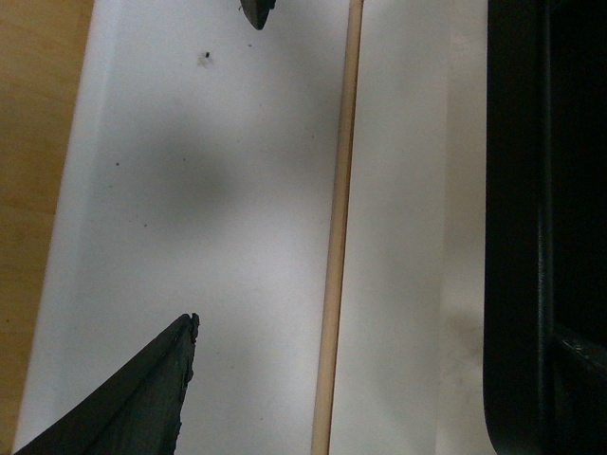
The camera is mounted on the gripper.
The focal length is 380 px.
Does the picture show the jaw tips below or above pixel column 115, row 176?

Below

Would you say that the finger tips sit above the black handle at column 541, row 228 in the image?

No

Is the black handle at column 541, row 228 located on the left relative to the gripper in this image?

No

